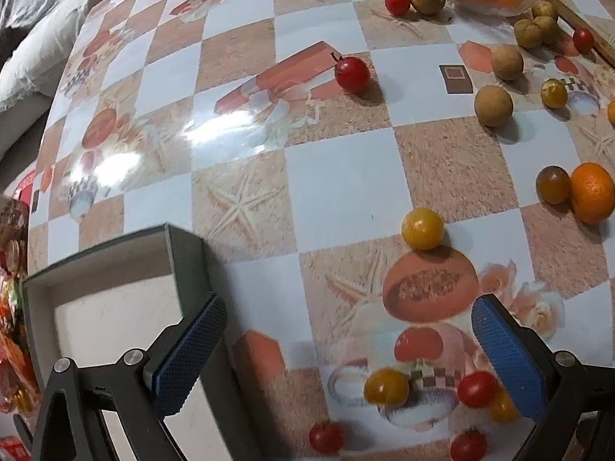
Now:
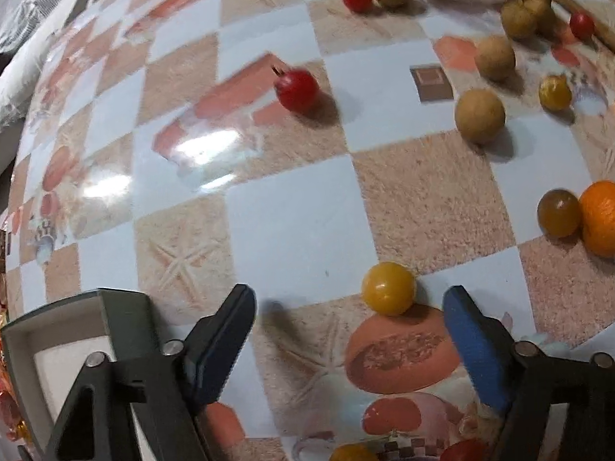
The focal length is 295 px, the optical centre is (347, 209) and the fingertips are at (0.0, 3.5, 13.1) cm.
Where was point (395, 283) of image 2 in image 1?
[429, 222]
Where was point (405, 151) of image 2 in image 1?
[435, 128]
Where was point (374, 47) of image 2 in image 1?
[411, 46]
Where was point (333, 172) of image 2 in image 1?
[379, 140]
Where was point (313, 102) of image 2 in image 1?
[365, 84]
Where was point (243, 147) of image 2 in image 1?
[302, 115]
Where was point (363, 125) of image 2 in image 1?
[403, 106]
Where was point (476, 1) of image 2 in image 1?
[494, 14]
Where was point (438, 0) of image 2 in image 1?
[463, 11]
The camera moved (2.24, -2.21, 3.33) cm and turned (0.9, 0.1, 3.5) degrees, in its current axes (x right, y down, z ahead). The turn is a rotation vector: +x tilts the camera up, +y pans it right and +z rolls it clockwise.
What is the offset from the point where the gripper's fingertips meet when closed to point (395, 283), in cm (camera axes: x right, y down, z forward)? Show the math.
In image 1: (429, 222)
Lens distortion: small
Without the rotation = (429, 222) rotated by (-0.9, -0.1, -3.5) degrees = (429, 222)
Shift in y = 222 - 283 = -61 px
Pixels from centre = 222 - 209 = 13 px
Depth = (focal length × move down - pixels from centre × move ahead) / shift = (295 × (-2.21) - 13 × 3.33) / (-61) = (-651.95 - 43.29) / (-61) = -695.24 / (-61) = 11.4 cm
Right of the camera = (x - centre x) × depth / focal length = (395 - 347) × 11.4 / 295 = 1.9 cm
Down from the camera = (y - centre y) × depth / focal length = (283 - 209) × 11.4 / 295 = 2.9 cm
Offset = (right, down, depth) - fingertips = (1.9, 2.9, 11.4) - (0.0, 3.5, 13.1) = (1.9, -0.6, -1.7) cm
Is that point where the fingertips would close? yes
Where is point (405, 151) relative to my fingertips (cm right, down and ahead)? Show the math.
In image 1: (435, 128)
Lens distortion: too large to triangulate
Estimated depth ≈ 13.7 cm
Right of the camera ≈ 2.8 cm
Down from the camera ≈ -2.8 cm
Offset = (right, down, depth) - fingertips = (2.8, -2.8, 13.7) - (0.0, 3.5, 13.1) = (2.8, -6.3, 0.6) cm
Is that point where the fingertips would close? no
